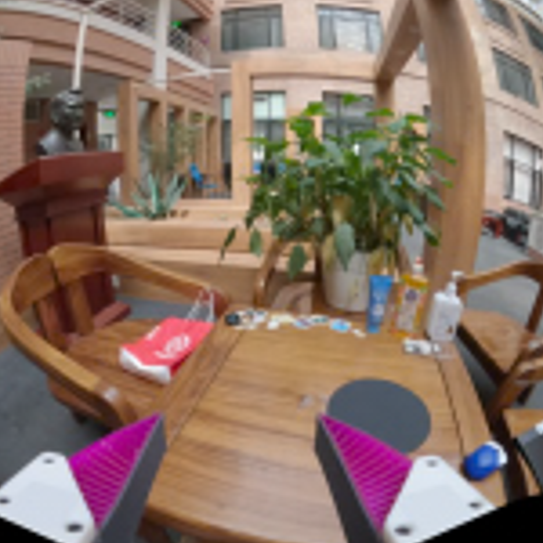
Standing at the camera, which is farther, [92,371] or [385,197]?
[385,197]

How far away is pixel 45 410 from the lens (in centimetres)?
107.3

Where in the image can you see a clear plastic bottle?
[447,313]

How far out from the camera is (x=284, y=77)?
14.658ft

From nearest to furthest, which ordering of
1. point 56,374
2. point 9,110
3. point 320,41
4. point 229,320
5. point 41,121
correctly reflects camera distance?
point 56,374
point 229,320
point 9,110
point 41,121
point 320,41

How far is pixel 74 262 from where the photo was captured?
1.010 meters

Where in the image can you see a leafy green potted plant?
[345, 182]

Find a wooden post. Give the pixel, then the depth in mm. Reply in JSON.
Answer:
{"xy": [443, 81], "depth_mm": 1455}

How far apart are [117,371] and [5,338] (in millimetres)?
1378

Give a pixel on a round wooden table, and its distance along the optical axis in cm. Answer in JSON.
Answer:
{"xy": [262, 443], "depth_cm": 46.9}

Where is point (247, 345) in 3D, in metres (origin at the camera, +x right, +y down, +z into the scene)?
(-0.056, 0.179, 0.753)

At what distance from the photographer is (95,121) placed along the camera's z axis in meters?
5.662

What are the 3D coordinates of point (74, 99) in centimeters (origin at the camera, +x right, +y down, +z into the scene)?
(-101.6, -97.2, 126.5)

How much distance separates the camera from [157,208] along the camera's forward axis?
311.7 cm

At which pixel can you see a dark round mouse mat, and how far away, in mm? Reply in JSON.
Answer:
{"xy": [381, 410], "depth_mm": 546}

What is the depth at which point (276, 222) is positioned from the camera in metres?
1.288

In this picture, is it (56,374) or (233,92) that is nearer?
(56,374)

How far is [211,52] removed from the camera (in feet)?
22.502

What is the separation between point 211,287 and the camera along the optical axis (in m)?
1.097

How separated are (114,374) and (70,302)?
37.8 cm

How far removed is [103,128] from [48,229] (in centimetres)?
612.1

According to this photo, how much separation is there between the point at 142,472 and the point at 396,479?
0.321ft
